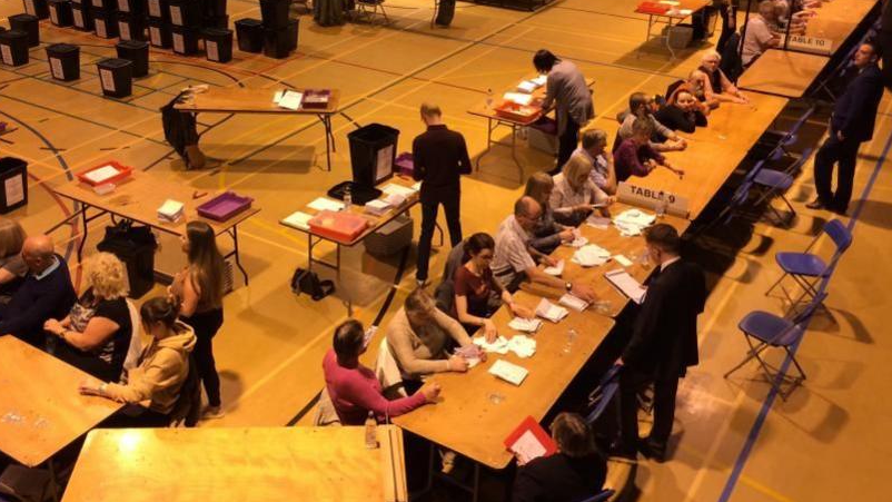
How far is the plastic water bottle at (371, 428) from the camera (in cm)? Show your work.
Endpoints: (370, 412), (372, 448)
Real size ≈ 19.8 cm
Size in the image = √((372 − 370)² + (448 − 412)²) = 36 px
Focal length ≈ 830 px
Depth = focal length × real size / size in the image = 830 × 19.8 / 36 = 456.5 cm
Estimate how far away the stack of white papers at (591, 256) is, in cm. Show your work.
Endpoints: (571, 256), (611, 256)
Real size ≈ 30.4 cm
Size in the image = 611 − 571 = 40 px
Depth = focal length × real size / size in the image = 830 × 30.4 / 40 = 630.8 cm
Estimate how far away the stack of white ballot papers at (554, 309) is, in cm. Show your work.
Endpoints: (537, 304), (565, 317)
Real size ≈ 21.1 cm
Size in the image = √((565 − 537)² + (317 − 304)²) = 31 px
Depth = focal length × real size / size in the image = 830 × 21.1 / 31 = 564.9 cm
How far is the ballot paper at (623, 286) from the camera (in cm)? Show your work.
Endpoints: (605, 272), (642, 302)
Real size ≈ 33.9 cm
Size in the image = √((642 − 605)² + (302 − 272)²) = 48 px
Depth = focal length × real size / size in the image = 830 × 33.9 / 48 = 586.2 cm
